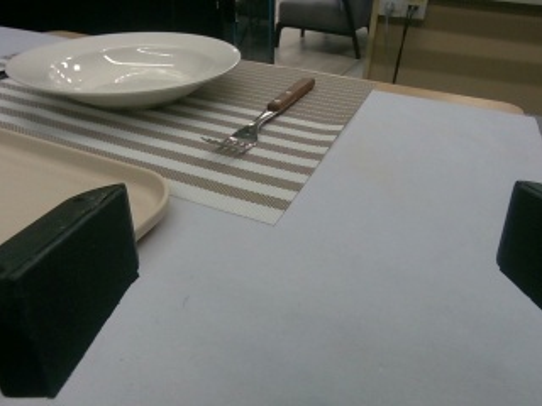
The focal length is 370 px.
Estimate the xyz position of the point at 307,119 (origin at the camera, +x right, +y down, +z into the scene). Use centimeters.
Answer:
(3.4, -7.8, 34.2)

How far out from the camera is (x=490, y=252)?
7.68 inches

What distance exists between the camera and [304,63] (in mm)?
3111

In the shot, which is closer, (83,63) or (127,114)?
(127,114)

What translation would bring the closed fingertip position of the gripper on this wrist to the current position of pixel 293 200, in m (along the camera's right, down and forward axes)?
(0.000, -0.008, 0.125)

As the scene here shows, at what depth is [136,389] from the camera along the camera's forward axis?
13.8 cm

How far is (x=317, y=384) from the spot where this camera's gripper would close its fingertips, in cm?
6.7

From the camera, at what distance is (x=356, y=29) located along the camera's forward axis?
3.056m

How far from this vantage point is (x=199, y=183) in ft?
0.825

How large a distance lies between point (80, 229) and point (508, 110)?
0.493m

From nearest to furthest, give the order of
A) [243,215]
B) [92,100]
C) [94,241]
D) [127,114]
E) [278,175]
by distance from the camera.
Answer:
[94,241] < [243,215] < [278,175] < [92,100] < [127,114]

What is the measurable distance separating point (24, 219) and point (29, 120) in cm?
15.7

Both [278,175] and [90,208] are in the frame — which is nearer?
[90,208]

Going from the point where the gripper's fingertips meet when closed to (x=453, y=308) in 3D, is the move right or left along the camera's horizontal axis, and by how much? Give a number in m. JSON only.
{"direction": "right", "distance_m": 0.069}

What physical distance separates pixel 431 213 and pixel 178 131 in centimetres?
21.2

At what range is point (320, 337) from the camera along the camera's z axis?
15.5cm

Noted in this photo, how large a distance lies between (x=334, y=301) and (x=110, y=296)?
116mm

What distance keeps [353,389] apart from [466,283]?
3.33 inches

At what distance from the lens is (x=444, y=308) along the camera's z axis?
0.165 meters

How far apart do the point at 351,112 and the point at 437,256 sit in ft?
0.667

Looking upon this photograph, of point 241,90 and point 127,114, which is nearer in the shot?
point 127,114

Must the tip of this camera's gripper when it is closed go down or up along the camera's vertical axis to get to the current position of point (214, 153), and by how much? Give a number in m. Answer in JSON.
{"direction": "up", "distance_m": 0.045}

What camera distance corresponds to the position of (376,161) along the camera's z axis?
0.913ft

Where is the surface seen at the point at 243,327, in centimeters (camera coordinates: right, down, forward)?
(-1.2, 5.4, 15.9)

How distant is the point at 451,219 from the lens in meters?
0.221

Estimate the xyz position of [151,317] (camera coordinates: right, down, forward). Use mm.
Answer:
(-52, 50, 164)

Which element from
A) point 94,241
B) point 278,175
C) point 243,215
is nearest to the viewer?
point 94,241
